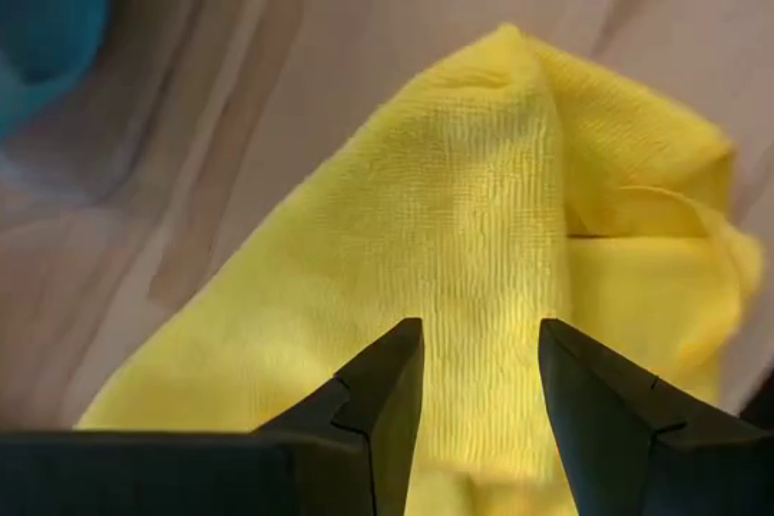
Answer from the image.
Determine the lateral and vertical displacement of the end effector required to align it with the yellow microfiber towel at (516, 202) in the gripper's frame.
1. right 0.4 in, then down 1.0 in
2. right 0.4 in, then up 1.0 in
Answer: 2.
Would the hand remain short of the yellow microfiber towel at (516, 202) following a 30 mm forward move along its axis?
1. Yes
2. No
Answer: 1.
